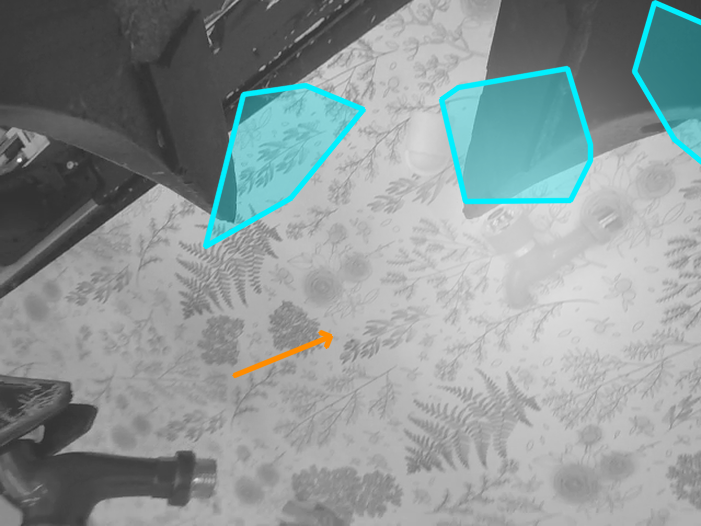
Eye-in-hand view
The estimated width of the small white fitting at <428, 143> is 3.7 cm.
